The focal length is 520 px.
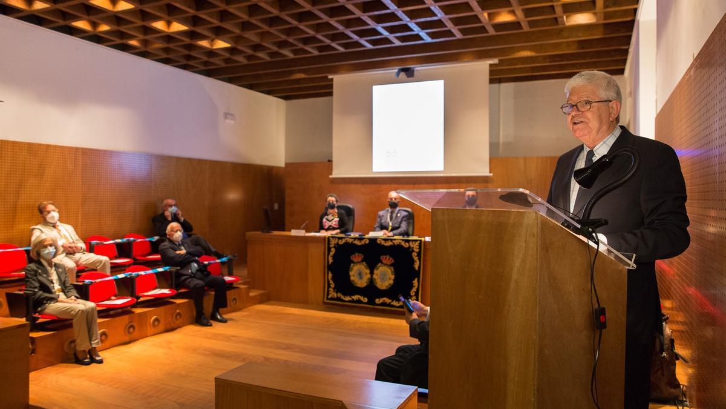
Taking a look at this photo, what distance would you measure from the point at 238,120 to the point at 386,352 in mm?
6710

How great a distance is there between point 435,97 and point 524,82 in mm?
2230

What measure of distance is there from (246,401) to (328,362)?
2226 mm

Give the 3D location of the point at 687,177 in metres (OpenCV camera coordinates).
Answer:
(1.85, -0.16, 2.95)

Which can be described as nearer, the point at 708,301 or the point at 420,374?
the point at 708,301

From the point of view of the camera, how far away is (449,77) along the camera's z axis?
336 inches

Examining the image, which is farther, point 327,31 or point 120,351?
point 327,31

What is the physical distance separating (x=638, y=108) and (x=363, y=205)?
4974 mm

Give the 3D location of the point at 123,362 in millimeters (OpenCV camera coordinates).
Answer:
(-2036, 1335, 4379)

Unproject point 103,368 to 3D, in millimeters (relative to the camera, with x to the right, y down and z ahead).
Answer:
(-2129, 1338, 4227)

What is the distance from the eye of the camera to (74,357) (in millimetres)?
4414

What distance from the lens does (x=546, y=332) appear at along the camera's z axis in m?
1.25

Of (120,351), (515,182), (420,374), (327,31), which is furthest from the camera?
(515,182)

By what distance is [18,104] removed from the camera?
6.30 m

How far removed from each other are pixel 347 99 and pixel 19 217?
538cm

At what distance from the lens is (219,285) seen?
19.4 ft

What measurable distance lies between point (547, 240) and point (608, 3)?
18.9 ft

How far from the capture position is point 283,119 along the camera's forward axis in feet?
38.3

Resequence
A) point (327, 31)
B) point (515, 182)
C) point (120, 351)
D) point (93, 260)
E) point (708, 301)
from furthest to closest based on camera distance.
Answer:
point (515, 182) > point (327, 31) > point (93, 260) > point (120, 351) > point (708, 301)

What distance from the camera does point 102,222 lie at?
7.27 metres

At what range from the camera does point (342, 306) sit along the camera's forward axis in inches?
252

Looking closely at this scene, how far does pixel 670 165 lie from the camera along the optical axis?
150cm
